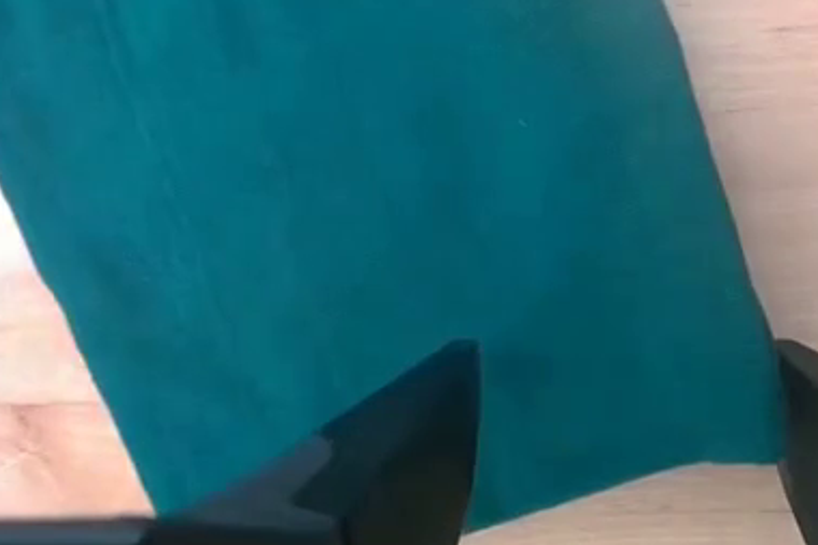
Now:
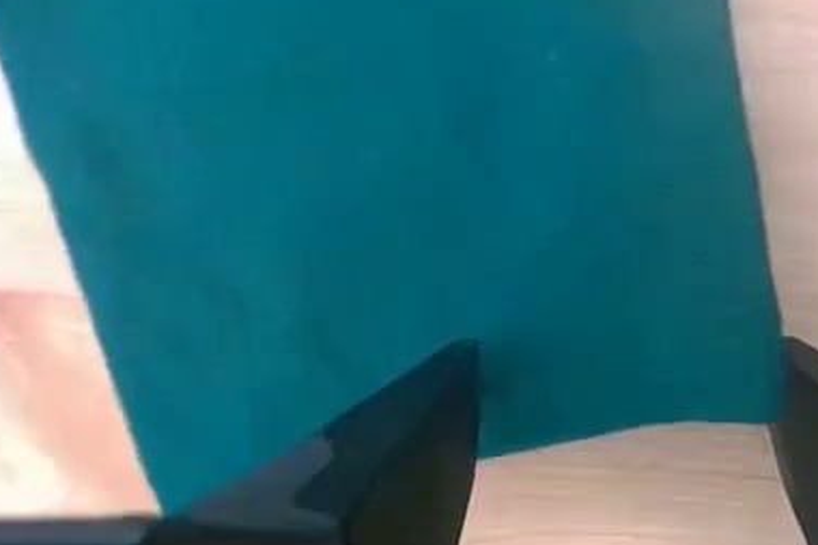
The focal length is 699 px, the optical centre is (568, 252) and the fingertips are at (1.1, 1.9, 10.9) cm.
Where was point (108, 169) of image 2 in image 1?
[117, 282]
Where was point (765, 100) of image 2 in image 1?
[727, 139]
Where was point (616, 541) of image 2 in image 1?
out of view
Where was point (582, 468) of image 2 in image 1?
[595, 520]
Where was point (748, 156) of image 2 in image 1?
[717, 184]
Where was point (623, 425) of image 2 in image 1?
[627, 478]
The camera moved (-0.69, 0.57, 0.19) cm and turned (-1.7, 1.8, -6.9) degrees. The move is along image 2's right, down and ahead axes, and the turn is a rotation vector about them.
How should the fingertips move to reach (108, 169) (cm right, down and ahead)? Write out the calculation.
In image 1: (117, 282)
Lens distortion: small
Without the rotation = (117, 282) rotated by (1.7, -1.8, 6.9) degrees = (86, 205)
Disparity in y = 205 - 169 = 36 px
Pixels from centre = 205 - 252 = -47 px
Depth = (focal length · move down - pixels from centre · move ahead) / disparity = (699 · 0.57 - (-47) · 0.19) / 36 = (398.43 - (-8.93)) / 36 = 407.36 / 36 = 11.3 cm
Right of the camera = (x - centre x) · depth / focal length = (108 - 568) · 11.3 / 699 = -7.4 cm
Down from the camera = (y - centre y) · depth / focal length = (169 - 252) · 11.3 / 699 = -1.3 cm
Offset = (right, down, depth) - fingertips = (-7.4, -1.3, 11.3) - (1.1, 1.9, 10.9) = (-8.5, -3.2, 0.4) cm
Would the fingertips close on that exact spot? no
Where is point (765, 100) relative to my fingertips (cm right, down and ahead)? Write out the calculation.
In image 1: (727, 139)
Lens distortion: small
Without the rotation = (727, 139) rotated by (1.7, -1.8, 6.9) degrees = (718, 137)
Disparity in x = 718 - 765 = -47 px
Pixels from centre = 718 - 568 = 150 px
Depth = (focal length · move right - pixels from centre · move ahead) / disparity = (699 · (-0.69) - 150 · 0.19) / (-47) = (-482.31 - 28.5) / (-47) = -510.81 / (-47) = 10.9 cm
Right of the camera = (x - centre x) · depth / focal length = (765 - 568) · 10.9 / 699 = 3.1 cm
Down from the camera = (y - centre y) · depth / focal length = (100 - 252) · 10.9 / 699 = -2.4 cm
Offset = (right, down, depth) - fingertips = (3.1, -2.4, 10.9) - (1.1, 1.9, 10.9) = (2.0, -4.3, 0.0) cm
Would the fingertips close on that exact spot? no
